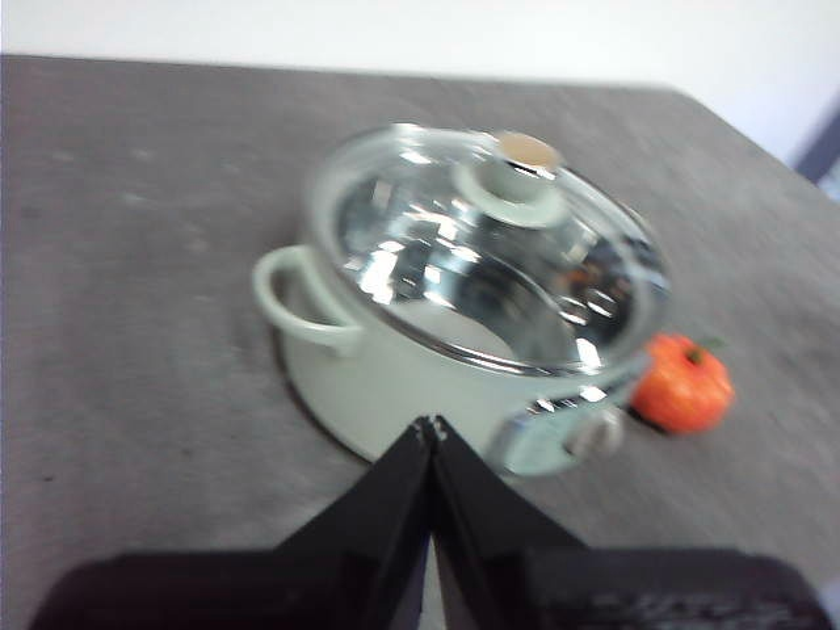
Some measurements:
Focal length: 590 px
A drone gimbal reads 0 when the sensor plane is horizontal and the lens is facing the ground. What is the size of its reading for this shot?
Around 48°.
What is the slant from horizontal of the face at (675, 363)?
Around 6°.
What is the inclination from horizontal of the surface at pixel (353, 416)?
Around 88°.
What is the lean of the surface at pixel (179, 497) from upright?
Around 90°.
